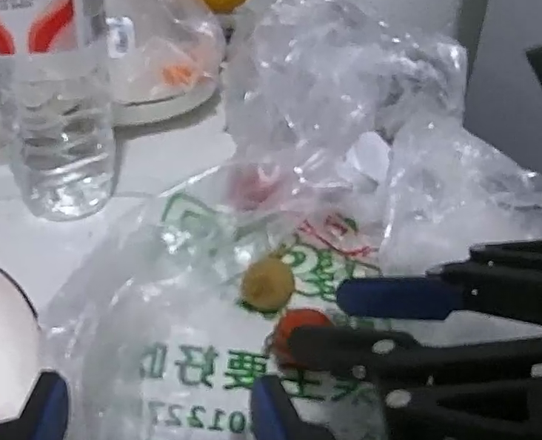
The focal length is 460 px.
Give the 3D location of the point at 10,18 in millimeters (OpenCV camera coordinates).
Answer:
(-121, -105, 183)

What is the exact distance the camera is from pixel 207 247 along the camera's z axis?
9.10 inches

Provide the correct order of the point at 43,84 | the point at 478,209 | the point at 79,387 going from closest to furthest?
the point at 79,387
the point at 43,84
the point at 478,209

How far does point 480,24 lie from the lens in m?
0.842

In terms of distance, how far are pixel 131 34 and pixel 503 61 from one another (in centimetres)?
49.6

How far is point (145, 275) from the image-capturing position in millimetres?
197

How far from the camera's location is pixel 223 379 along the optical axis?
0.194 metres

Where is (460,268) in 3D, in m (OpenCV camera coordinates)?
(0.080, 0.018, 0.178)

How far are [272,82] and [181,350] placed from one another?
6.13 inches

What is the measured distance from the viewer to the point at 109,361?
0.160m

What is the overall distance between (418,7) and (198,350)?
0.782 meters

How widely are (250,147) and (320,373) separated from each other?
13.3 centimetres

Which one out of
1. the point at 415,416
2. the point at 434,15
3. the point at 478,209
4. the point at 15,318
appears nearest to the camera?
the point at 415,416

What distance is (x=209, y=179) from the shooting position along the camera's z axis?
245mm

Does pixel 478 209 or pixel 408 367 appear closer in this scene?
pixel 408 367

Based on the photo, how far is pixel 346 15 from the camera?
9.87 inches

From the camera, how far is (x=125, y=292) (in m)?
0.177

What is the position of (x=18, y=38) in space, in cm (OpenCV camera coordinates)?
(-12.0, -9.6, 18.9)

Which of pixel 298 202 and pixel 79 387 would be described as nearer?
pixel 79 387

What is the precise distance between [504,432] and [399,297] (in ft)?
0.330

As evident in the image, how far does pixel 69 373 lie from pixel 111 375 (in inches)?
1.53

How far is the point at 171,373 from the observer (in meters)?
0.192

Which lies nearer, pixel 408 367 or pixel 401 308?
pixel 408 367
